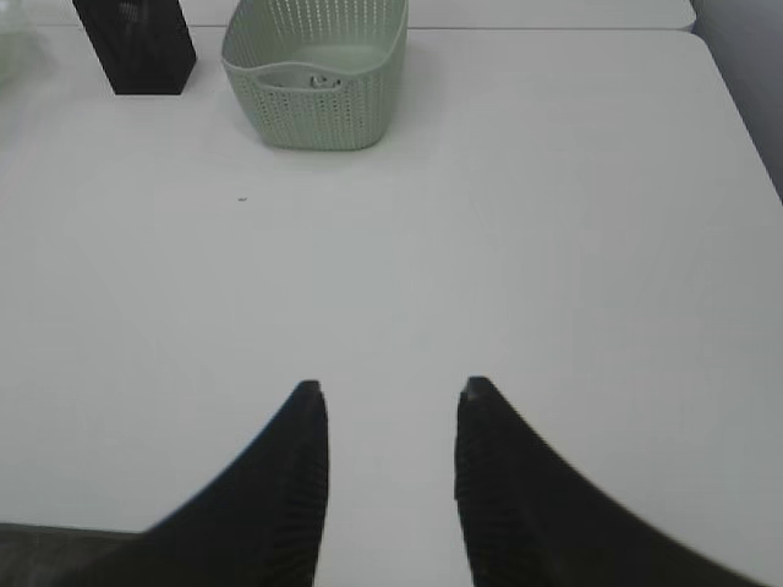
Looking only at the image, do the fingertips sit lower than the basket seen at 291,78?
yes
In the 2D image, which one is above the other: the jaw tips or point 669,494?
the jaw tips
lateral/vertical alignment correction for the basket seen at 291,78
left by 0.073 m, up by 0.010 m
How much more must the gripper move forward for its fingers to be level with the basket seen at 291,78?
0.433 m
